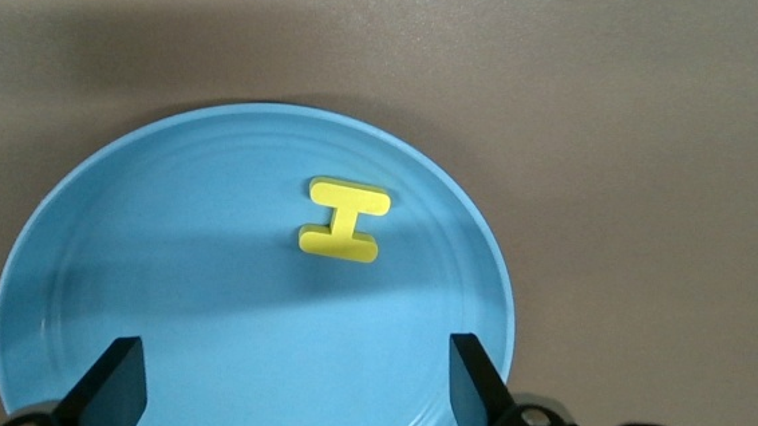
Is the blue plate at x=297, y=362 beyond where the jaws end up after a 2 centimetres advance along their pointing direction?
Yes.
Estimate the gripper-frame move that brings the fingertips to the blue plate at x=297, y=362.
0.3 centimetres to the left, then 3.6 centimetres down, then 5.3 centimetres forward.
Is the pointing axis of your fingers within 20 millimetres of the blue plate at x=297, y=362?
No.
